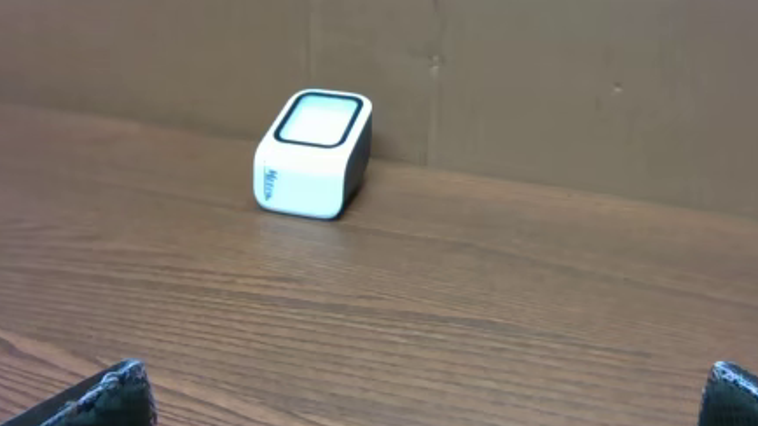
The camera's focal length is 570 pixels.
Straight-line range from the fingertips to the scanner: 44.3 centimeters.
